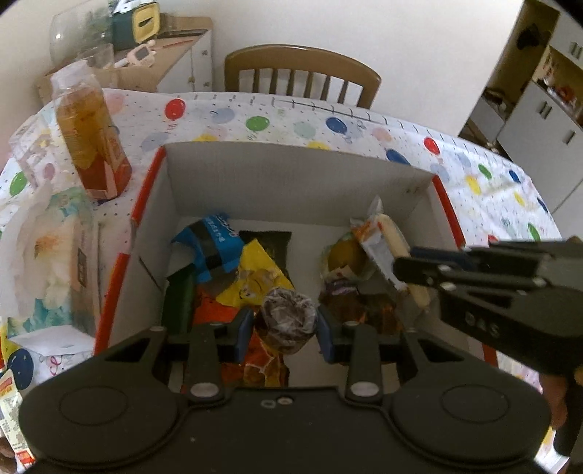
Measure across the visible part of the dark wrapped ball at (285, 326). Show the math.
Physical size: about 3.3 cm
Endpoints: (277, 350), (297, 292)
Size in pixels = sqrt((297 - 277)^2 + (350 - 292)^2) = 61 px
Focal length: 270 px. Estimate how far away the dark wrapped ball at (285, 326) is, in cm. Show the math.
Distance from the camera = focal length * physical size / size in pixels = 270 * 3.3 / 61 = 14.6 cm
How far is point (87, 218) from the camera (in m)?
0.233
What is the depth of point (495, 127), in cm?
184.5
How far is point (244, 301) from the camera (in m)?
0.201
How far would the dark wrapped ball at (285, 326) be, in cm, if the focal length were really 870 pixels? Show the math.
Distance from the camera = focal length * physical size / size in pixels = 870 * 3.3 / 61 = 47.1 cm
